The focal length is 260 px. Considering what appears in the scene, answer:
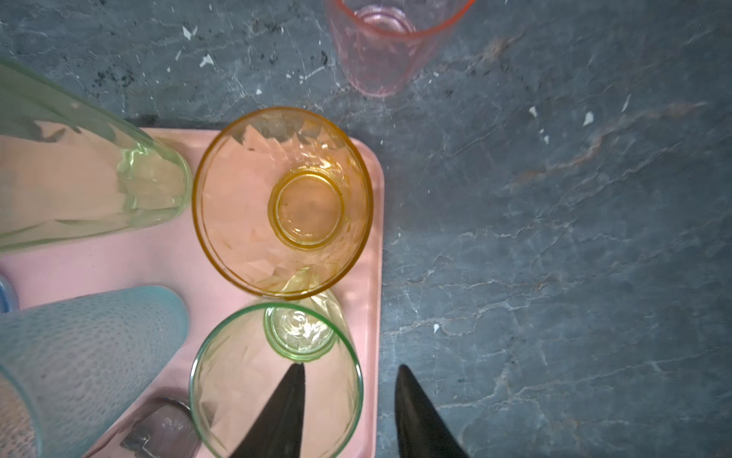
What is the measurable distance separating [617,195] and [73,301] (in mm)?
394

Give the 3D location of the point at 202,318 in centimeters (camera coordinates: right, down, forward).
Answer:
(-12.3, 7.0, 21.4)

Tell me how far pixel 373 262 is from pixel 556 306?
0.164 metres

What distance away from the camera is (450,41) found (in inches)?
8.16

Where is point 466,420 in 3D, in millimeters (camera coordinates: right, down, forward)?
(103, 158, 226)

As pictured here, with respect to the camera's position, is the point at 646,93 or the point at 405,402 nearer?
the point at 405,402

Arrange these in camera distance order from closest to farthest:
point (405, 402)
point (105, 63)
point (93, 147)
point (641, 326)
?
point (405, 402), point (93, 147), point (105, 63), point (641, 326)

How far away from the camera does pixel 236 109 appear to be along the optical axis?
0.679 ft

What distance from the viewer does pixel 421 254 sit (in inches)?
8.53

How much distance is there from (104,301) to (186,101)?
0.147m

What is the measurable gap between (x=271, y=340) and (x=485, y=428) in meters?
0.201

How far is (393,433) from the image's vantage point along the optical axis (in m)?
0.225

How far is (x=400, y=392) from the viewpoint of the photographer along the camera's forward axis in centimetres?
8.4

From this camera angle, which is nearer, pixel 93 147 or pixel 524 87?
pixel 93 147

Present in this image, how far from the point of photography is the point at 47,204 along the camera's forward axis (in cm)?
10.1

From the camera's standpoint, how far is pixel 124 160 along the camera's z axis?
138 millimetres

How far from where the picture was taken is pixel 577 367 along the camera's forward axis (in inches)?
8.85

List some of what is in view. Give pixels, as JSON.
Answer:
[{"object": "short amber glass", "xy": [283, 202]}, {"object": "short green glass", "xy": [277, 381]}]
